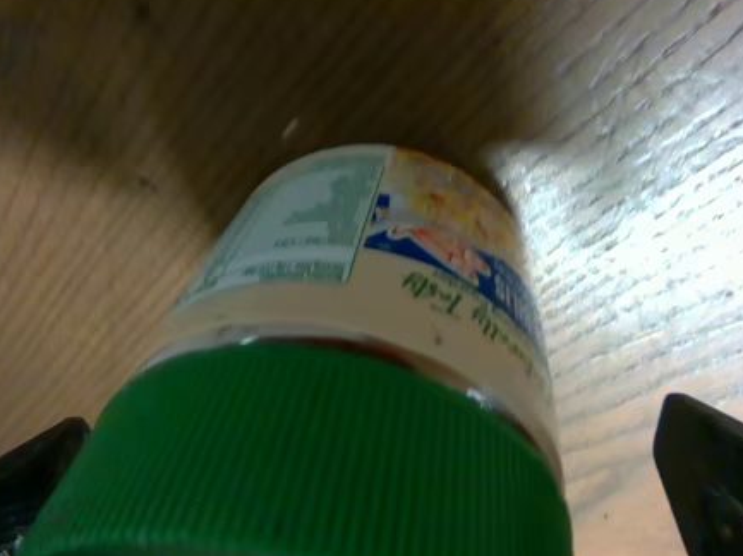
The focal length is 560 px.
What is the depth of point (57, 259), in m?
0.145
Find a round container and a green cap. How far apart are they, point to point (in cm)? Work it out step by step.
Round container: at (325, 433), depth ~ 5.8 cm
Green cap: at (275, 452), depth ~ 5.6 cm
Gap across the image ~ 0.5 cm
Depth gap = 5.8 - 5.6 = 0.2 cm
Total distance = sqrt(gap across the image**2 + depth gap**2) = sqrt(0.5**2 + 0.2**2) = 0.5 cm
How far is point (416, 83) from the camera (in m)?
0.106
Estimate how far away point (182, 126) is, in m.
0.119
